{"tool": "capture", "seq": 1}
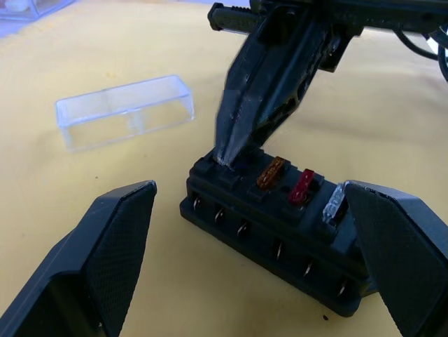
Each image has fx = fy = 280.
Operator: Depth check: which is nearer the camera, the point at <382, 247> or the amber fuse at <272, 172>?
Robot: The point at <382, 247>.
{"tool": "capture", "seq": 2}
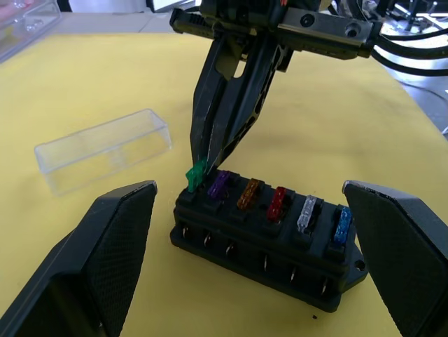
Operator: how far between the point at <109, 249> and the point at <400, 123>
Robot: 283 mm.
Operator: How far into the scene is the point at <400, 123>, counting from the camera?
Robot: 261 mm.
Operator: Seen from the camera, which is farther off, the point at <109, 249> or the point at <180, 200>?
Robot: The point at <180, 200>.
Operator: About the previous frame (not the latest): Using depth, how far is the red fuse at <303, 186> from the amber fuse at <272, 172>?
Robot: 16 mm.
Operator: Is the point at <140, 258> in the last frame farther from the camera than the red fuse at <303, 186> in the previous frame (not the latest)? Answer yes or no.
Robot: No.
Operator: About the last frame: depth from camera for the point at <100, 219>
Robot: 68 mm.
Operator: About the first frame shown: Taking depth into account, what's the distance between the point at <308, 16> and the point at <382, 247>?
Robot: 95 mm.
